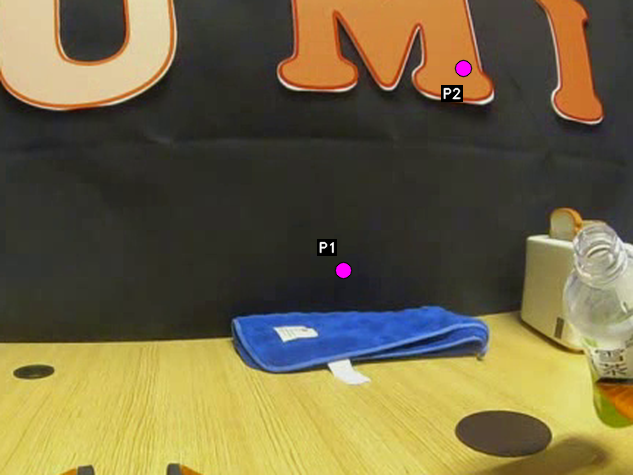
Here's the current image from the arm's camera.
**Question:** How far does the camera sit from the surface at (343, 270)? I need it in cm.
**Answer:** It's roughly 75.5 cm from the lens.

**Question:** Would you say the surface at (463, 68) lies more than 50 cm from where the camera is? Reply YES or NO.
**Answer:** YES

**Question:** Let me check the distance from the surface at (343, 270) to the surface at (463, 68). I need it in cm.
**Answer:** Approximately 43.8 cm.

